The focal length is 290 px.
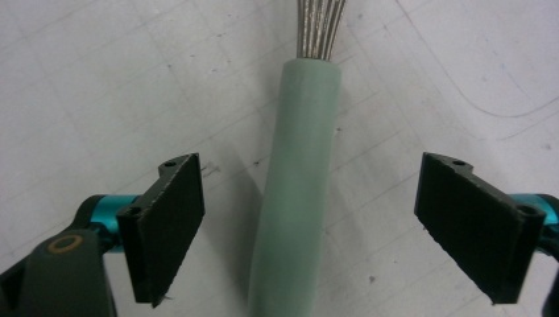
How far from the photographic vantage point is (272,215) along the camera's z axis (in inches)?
3.98

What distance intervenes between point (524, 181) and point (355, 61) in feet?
0.297

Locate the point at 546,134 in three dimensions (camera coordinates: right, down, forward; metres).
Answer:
(0.118, -0.011, 0.126)

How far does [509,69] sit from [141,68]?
16.3cm

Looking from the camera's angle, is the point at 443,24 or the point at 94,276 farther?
the point at 443,24

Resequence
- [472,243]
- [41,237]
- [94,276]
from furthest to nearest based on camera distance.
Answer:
1. [41,237]
2. [472,243]
3. [94,276]

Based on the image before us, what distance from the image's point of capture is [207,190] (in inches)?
4.81

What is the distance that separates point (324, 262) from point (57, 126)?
12.9 centimetres

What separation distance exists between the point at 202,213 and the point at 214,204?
2.4 centimetres

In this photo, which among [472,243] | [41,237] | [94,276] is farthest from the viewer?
[41,237]

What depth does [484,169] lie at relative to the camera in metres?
0.124

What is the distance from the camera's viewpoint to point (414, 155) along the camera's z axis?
124mm

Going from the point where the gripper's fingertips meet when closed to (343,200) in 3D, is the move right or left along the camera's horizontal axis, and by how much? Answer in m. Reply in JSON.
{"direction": "right", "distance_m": 0.019}

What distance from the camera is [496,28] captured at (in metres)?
0.128

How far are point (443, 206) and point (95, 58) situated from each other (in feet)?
0.481

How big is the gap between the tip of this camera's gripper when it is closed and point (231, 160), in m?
0.032

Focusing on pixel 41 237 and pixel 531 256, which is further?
pixel 41 237

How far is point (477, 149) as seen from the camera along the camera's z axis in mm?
125

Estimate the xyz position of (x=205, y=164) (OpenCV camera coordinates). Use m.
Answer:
(-0.032, 0.003, 0.123)

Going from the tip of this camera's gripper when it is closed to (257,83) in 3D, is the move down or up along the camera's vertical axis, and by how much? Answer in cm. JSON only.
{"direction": "up", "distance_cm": 3.9}

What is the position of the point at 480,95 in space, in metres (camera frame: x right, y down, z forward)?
(0.089, -0.028, 0.126)

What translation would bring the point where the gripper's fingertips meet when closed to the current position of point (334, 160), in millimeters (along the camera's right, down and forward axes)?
(15, -6, 11)

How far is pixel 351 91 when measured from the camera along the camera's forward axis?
0.412 ft

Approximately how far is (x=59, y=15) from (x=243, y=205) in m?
0.116

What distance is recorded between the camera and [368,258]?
0.399ft

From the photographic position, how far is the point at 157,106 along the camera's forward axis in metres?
0.124

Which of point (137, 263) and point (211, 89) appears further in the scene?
point (211, 89)
